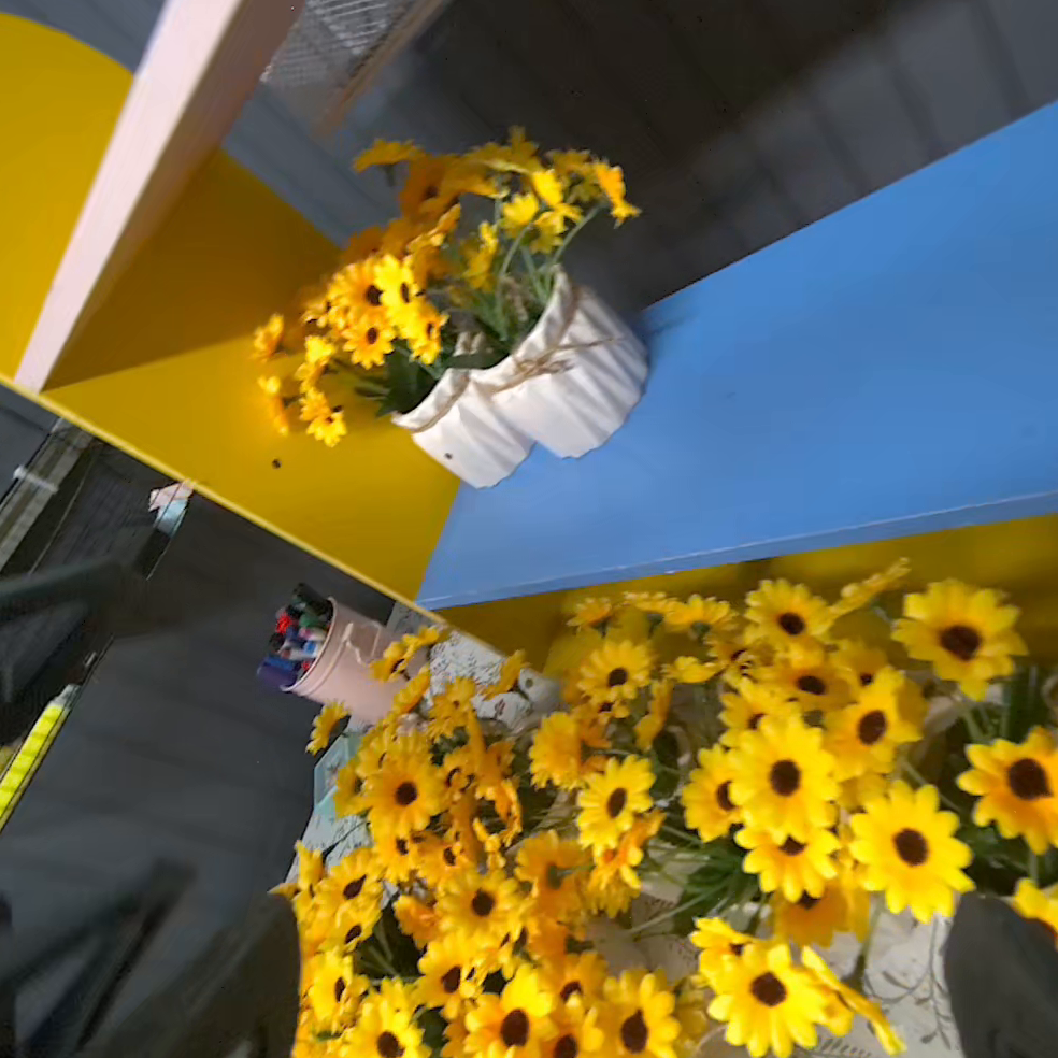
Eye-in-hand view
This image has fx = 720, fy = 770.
If the image were cropped to keep only x < width / 2, would the part of the blue board at <978, 353> be cut out? yes
If a grasp were aimed at the exact centre of this view, on which side of the blue board at <978, 353> would the gripper close, right or left? left
